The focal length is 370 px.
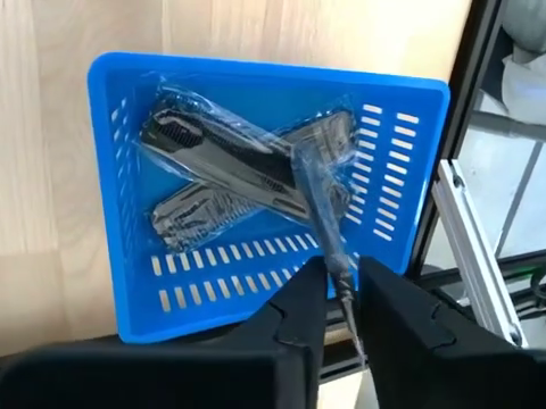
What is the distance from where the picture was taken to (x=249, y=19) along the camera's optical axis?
0.178m

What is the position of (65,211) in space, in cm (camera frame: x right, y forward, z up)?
(-9.7, 18.1, -0.4)

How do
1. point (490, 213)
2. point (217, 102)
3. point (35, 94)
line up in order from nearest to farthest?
point (35, 94) < point (217, 102) < point (490, 213)

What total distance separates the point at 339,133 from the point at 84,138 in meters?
0.129

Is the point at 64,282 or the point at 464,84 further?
the point at 464,84

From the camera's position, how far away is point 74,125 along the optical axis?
6.61 inches

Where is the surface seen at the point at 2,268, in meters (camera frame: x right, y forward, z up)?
(-0.124, 0.180, -0.030)

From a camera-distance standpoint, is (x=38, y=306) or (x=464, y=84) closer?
(x=38, y=306)

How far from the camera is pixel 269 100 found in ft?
0.642

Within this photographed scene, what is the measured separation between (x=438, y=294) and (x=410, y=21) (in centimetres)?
20.7

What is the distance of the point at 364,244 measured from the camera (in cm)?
22.3

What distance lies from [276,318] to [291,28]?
164 millimetres

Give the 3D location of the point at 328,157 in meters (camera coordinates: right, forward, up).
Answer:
(0.033, 0.213, 0.027)

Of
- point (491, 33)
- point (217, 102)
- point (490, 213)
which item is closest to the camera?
point (217, 102)

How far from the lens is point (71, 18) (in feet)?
0.500

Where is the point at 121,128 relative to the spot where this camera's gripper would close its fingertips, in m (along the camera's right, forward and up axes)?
(-0.075, 0.030, 0.047)

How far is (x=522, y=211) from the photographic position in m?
1.467

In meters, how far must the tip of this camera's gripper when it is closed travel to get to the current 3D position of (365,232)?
0.122

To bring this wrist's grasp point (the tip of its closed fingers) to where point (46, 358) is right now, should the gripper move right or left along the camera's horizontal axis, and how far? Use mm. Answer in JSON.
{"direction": "left", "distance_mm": 42}

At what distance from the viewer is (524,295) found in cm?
37.7

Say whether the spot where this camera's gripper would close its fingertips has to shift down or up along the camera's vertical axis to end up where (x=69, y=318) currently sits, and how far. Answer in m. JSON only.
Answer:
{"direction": "down", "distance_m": 0.040}

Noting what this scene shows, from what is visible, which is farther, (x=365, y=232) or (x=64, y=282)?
(x=365, y=232)

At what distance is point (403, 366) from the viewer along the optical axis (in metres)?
0.066

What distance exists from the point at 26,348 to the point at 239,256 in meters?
0.118

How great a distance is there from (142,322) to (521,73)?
2.286ft

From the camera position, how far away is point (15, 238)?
0.177 meters

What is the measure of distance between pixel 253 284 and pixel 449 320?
5.35 inches
